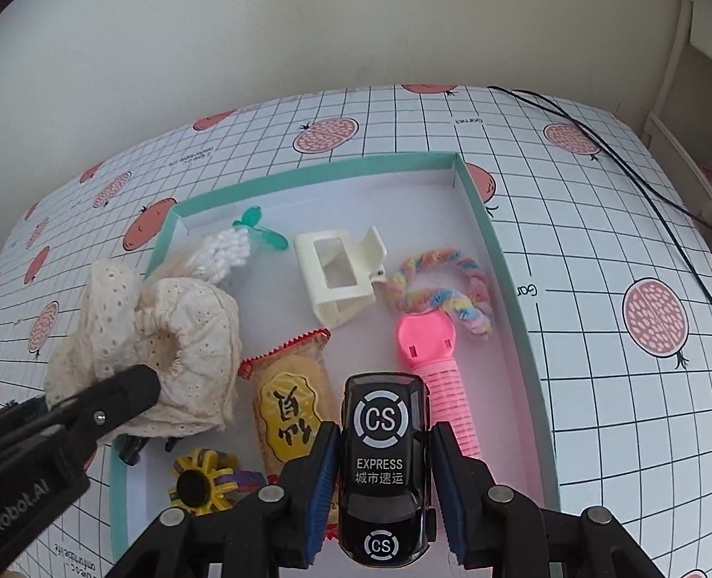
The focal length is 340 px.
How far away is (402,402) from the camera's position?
0.333 ft

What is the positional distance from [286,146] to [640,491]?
0.397 meters

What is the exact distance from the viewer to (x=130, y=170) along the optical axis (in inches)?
15.38

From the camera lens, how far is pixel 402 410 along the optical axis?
0.328 feet

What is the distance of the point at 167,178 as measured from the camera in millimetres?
338

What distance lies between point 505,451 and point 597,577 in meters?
0.108

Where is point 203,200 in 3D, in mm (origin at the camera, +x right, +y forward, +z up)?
(-122, 245, 75)

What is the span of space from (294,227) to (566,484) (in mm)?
235

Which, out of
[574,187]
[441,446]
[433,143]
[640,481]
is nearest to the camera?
[441,446]

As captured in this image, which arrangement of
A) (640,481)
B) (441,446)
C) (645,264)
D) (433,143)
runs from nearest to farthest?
(441,446) < (640,481) < (645,264) < (433,143)

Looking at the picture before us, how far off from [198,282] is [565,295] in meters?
0.209

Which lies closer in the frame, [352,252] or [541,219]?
[352,252]

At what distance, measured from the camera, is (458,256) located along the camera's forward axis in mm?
189

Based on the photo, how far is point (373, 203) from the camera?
23.9 centimetres

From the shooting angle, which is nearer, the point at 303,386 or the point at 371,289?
the point at 303,386

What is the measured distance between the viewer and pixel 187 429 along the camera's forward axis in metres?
0.131

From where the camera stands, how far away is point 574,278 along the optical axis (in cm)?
18.7

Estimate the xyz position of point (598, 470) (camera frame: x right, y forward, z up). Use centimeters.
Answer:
(12.7, 12.2, -9.0)

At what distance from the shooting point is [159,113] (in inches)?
17.82

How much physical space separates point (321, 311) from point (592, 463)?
16.6cm

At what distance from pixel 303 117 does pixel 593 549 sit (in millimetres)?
416

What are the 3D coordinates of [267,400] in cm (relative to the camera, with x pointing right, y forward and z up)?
(-4.1, 14.4, -5.0)
